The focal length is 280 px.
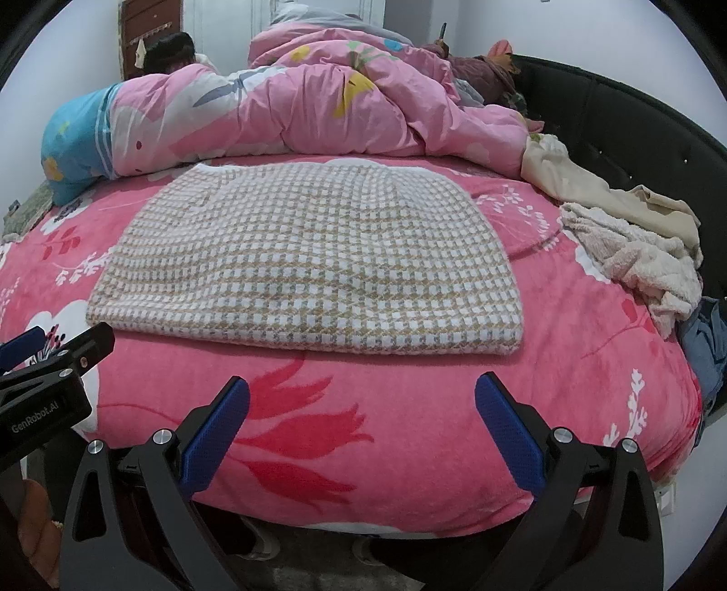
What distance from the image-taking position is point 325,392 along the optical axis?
0.677ft

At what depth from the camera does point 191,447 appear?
0.06m

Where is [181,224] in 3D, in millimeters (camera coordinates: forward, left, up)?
(281, 218, 93)

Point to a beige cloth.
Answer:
[604, 190]

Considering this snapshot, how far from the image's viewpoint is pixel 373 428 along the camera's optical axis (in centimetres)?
19.0

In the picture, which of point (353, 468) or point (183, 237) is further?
point (183, 237)

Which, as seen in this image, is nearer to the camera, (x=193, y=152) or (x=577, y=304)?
(x=577, y=304)

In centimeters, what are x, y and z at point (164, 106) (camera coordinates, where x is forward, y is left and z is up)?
(35.6, 40.0, 39.7)

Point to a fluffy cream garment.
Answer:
(636, 258)

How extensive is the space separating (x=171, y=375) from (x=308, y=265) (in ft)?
0.52

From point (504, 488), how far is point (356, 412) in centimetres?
13.7

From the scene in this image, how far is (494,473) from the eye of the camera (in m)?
0.17

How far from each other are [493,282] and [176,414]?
307mm

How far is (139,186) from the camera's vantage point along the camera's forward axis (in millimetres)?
460

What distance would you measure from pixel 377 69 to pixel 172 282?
55.3 cm

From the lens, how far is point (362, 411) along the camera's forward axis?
0.20 meters

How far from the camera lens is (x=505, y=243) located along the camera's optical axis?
1.118ft

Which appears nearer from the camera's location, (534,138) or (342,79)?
(342,79)

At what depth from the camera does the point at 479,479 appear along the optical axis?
166mm
